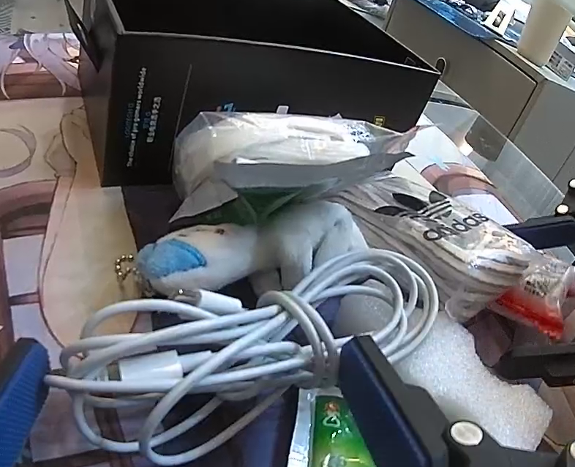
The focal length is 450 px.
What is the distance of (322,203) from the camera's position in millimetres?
175

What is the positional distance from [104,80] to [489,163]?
0.329 m

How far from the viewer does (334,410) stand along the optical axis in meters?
0.143

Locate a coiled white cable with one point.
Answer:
[242,343]

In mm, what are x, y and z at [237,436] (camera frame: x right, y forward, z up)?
(-14, 132, -65)

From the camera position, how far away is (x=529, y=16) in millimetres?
701

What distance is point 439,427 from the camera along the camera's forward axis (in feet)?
0.266

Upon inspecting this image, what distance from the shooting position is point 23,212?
163 millimetres

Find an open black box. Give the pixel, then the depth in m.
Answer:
(242, 79), 0.182 m

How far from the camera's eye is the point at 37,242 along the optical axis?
0.155 m

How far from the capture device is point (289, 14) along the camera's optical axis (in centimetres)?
28.9

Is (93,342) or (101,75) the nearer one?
(93,342)

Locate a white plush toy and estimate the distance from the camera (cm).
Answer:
(242, 248), 15.1 cm

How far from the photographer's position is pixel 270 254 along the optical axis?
0.157 metres

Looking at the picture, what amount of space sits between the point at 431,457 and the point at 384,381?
0.087 ft

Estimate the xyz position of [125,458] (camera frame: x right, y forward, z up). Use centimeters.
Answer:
(-4.5, 11.4, -6.7)

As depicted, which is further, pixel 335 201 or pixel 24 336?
pixel 335 201

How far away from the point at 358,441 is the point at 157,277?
8.5cm

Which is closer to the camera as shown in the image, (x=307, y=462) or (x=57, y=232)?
(x=307, y=462)

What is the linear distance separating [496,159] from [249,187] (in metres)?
0.321
